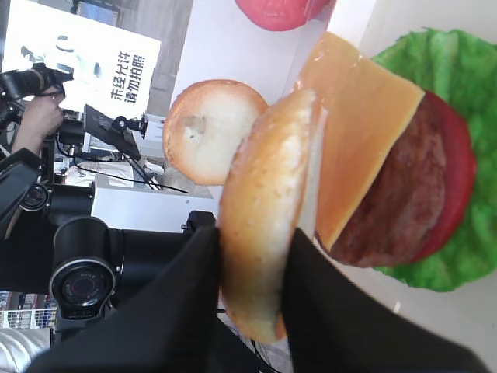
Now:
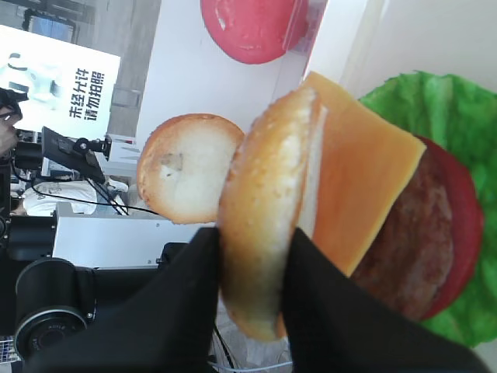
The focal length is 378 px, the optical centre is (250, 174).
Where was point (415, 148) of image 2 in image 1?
[415, 96]
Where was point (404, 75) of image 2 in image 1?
[413, 33]
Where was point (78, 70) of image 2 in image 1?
[121, 53]
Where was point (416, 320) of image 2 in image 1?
[406, 261]
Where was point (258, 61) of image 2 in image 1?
[282, 28]
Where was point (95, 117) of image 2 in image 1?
[134, 100]
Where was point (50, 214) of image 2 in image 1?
[89, 185]
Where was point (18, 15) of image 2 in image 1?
[67, 1]
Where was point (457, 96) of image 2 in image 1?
[460, 50]
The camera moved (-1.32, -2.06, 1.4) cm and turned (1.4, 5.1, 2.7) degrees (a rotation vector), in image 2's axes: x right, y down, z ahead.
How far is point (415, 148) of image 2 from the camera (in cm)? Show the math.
In image 1: (415, 96)
Lens distortion: small
With the camera's turn undone = (415, 96) rotated by (-1.4, -5.1, -2.7) degrees = (372, 101)
Shift in y = 101 − 148 = -47 px
Pixels from centre = 101 − 174 = -73 px
Depth = (focal length × move down − pixels from centre × move ahead) ÷ shift = (378 × (-2.06) − (-73) × 1.4) ÷ (-47) = (-778.68 − (-102.2)) ÷ (-47) = -676.48 ÷ (-47) = 14.4 cm
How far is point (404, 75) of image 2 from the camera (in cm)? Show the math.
In image 1: (413, 33)
Lens distortion: small
With the camera's turn undone = (413, 33) rotated by (-1.4, -5.1, -2.7) degrees = (367, 41)
Shift in x = 367 − 404 = -37 px
Pixels from centre = 367 − 250 = 117 px
Depth = (focal length × move right − pixels from centre × move ahead) ÷ shift = (378 × (-1.32) − 117 × 1.4) ÷ (-37) = (-498.96 − 163.8) ÷ (-37) = -662.76 ÷ (-37) = 17.9 cm
